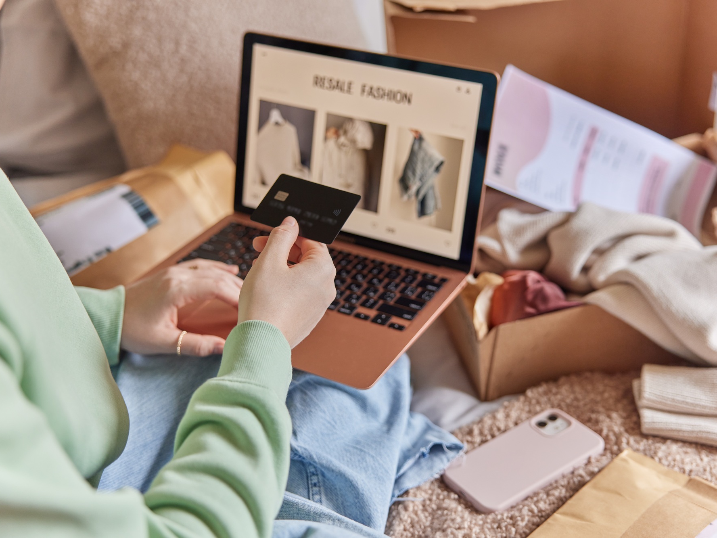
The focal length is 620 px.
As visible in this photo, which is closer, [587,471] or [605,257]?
[587,471]

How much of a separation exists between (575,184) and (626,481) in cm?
51

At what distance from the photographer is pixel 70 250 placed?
2.80ft

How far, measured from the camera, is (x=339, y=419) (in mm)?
615

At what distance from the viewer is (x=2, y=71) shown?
3.58 feet

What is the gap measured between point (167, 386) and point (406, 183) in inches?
14.0

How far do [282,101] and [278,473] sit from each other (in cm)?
54

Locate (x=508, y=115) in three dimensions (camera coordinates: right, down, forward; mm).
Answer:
(234, -240, 959)

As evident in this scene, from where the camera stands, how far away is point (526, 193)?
0.92 metres

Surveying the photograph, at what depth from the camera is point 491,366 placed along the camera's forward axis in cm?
72

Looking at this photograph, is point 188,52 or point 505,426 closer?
point 505,426

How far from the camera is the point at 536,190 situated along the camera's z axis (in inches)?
36.7

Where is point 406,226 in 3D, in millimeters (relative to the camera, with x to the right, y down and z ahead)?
(60, -52, 763)

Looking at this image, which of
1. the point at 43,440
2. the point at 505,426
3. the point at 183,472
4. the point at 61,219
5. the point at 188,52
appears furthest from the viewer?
the point at 188,52

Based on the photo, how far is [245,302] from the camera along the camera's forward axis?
45 cm

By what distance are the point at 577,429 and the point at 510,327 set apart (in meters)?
0.13

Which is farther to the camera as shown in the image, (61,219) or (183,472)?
(61,219)

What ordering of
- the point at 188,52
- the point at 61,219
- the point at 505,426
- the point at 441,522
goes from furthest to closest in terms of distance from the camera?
the point at 188,52 > the point at 61,219 > the point at 505,426 > the point at 441,522

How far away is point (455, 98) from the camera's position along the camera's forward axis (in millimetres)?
701

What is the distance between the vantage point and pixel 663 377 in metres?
0.67

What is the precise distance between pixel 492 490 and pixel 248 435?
31cm

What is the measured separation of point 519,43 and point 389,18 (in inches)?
8.8

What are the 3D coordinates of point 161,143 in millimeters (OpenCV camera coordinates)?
(-346, -220, 1091)
